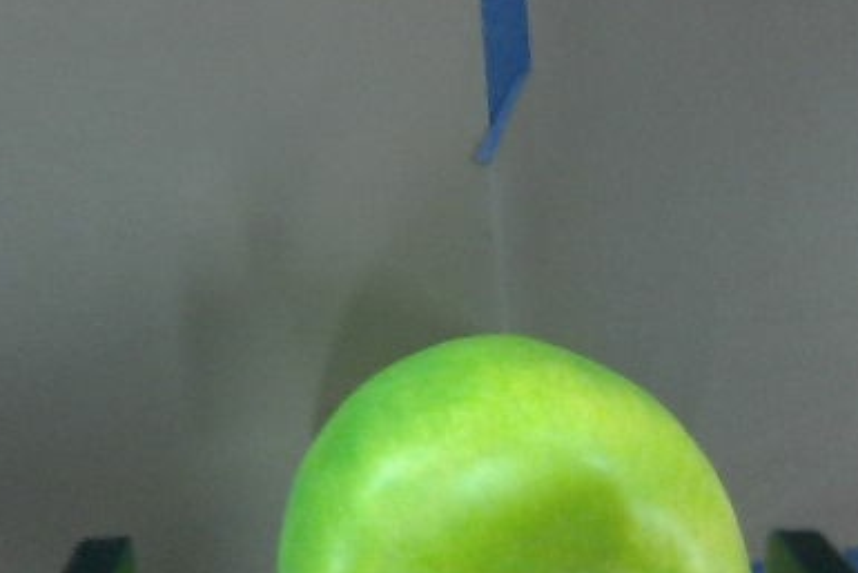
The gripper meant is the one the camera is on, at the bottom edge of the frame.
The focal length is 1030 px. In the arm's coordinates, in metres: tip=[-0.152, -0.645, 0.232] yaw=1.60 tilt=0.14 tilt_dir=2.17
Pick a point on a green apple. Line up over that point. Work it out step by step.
Green apple: pixel (513, 540)
Spot straight below the gripper: (442, 557)
Offset right in the picture ≈ 0.009 m
Offset up in the picture ≈ 0.006 m
Picture right, in the arm's axes = (cos(yaw), sin(yaw)) = (cos(1.60), sin(1.60)) = (-0.029, 1.000)
Picture up, in the arm's axes = (-sin(yaw), cos(yaw)) = (-1.000, -0.029)
Move = offset right * picture right + offset up * picture up = 0.009 * (-0.029, 1.000) + 0.006 * (-1.000, -0.029) = (-0.006, 0.009) m
Target = tip + move = (-0.152, -0.645) + (-0.006, 0.009) = (-0.158, -0.636) m
Length of the move = sqrt((-0.006)^2 + 0.009^2) = 0.011 m
Lined up before moving (within 0.02 m)? 0.011 < 0.02, so yes
